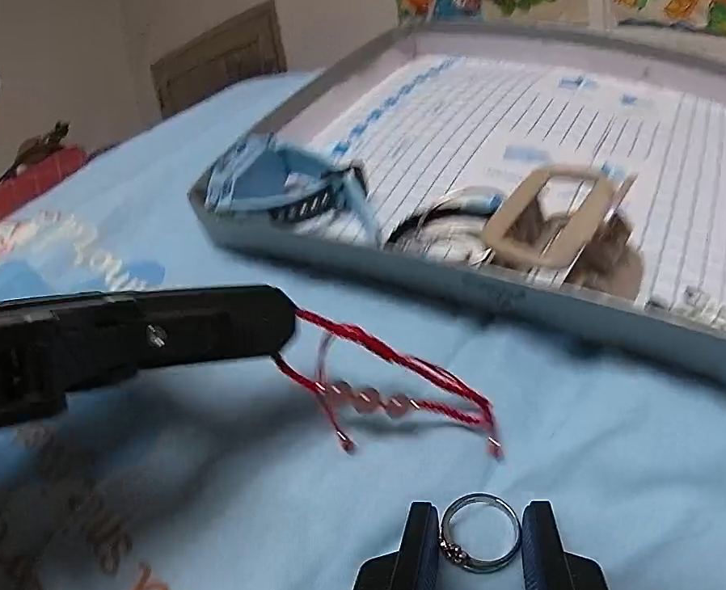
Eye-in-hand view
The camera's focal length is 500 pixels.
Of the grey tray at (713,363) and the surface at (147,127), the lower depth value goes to the grey tray at (713,363).
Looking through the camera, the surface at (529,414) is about 14.7cm away.
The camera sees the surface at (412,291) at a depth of 20.4cm.
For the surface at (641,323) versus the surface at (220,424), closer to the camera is the surface at (641,323).
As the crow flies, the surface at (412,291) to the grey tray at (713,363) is 11.9cm.
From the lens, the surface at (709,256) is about 17.3cm away.
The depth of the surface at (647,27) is 80.8cm.
